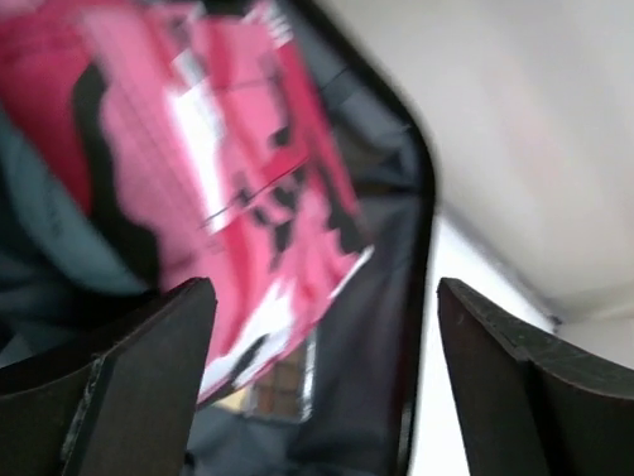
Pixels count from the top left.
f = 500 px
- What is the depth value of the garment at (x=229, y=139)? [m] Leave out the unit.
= 0.289
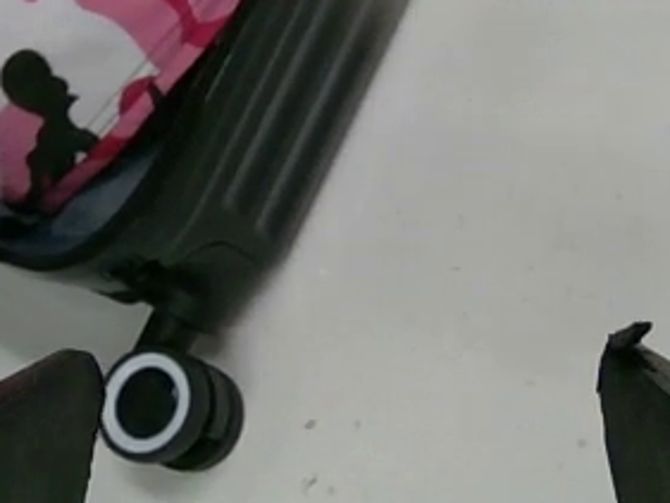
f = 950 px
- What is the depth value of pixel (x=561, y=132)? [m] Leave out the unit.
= 0.440
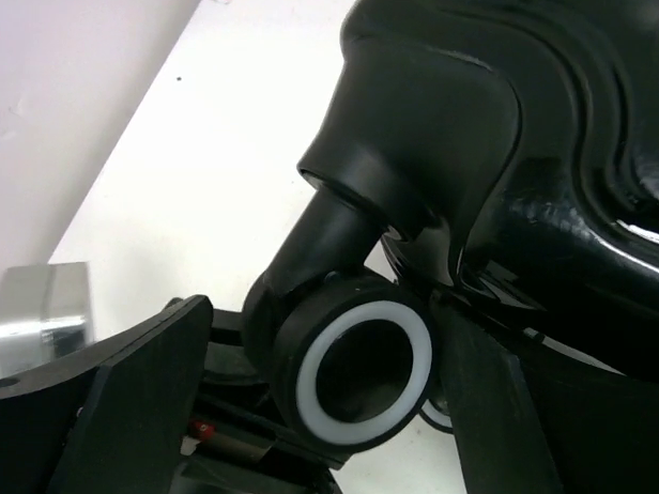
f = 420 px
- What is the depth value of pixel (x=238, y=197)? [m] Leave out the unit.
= 0.454
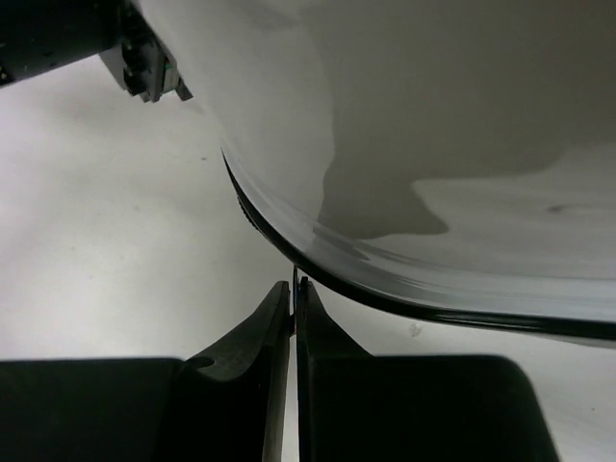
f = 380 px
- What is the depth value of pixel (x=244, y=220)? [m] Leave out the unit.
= 0.241
